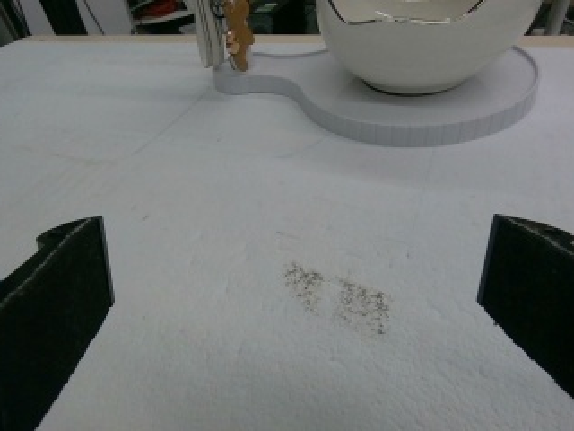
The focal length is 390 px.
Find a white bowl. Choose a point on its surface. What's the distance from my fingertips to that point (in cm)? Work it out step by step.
Where the fingertips would meet: at (283, 237), depth ≈ 11.2 cm
White bowl: at (413, 45), depth ≈ 22.3 cm
Ahead = object depth − fingertip depth = 22.3 − 11.2 = 11.1 cm
Right of the fingertips ≈ 8.4 cm
Down from the fingertips ≈ -10.4 cm
Straight-line distance = √(ahead² + right² + down²) = √(11.1² + 8.4² + (-10.4)²) = 17.4 cm
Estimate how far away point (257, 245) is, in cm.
20.7
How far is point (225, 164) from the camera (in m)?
0.27
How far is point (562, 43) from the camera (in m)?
0.32
